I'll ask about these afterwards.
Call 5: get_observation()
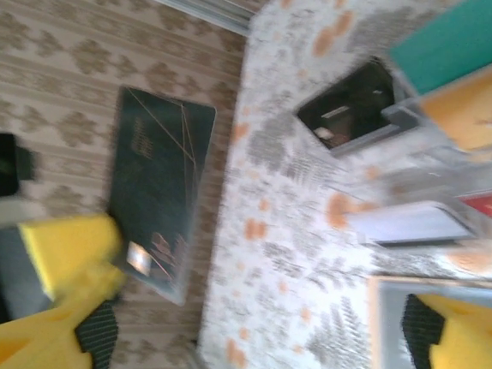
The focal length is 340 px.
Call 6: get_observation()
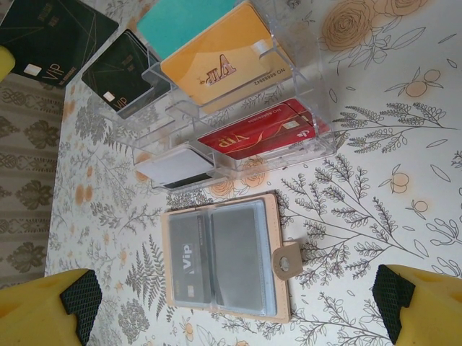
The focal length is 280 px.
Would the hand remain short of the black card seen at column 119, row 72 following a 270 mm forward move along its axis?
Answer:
no
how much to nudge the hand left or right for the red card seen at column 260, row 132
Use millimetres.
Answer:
For the red card seen at column 260, row 132: 21 mm right.
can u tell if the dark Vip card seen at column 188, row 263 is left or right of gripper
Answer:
From what I can see, left.
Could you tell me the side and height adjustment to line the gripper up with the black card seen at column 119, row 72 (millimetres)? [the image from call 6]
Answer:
You'd go 98 mm left and 48 mm up.
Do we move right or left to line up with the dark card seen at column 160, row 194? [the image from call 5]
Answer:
Left!
